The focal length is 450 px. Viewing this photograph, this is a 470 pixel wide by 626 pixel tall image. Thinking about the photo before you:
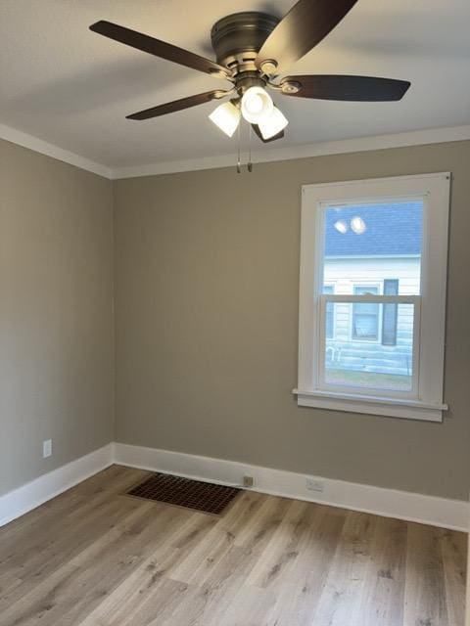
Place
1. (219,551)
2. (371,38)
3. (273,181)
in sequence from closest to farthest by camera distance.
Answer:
1. (371,38)
2. (219,551)
3. (273,181)

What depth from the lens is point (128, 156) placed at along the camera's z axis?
3271mm

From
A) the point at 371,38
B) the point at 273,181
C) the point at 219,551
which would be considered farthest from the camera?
the point at 273,181

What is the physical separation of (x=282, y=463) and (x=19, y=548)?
1.71 metres

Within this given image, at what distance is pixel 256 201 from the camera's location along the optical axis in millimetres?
3191

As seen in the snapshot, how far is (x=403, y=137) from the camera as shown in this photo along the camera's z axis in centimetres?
278

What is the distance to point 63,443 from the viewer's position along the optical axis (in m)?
3.24

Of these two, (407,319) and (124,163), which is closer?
(407,319)

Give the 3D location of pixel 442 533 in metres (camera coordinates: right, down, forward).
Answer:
(1.26, 1.34, 2.70)

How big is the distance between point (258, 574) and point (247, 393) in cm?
122

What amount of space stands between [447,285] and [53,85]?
2.42m

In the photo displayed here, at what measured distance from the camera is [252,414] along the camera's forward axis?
326 centimetres

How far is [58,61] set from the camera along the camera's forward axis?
191 cm

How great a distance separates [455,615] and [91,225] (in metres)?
3.29

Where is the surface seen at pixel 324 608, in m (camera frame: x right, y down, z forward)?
(0.42, 1.39, 2.08)

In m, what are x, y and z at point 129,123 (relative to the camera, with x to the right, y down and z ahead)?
(-0.62, -1.12, 2.63)

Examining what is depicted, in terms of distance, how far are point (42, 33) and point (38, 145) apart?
134 cm

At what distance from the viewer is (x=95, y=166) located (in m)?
3.46

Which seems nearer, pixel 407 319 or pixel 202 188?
pixel 407 319

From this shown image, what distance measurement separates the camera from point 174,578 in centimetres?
227

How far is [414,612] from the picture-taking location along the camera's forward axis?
206 centimetres

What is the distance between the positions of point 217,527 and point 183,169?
253 centimetres

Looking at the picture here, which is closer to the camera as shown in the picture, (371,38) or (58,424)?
(371,38)
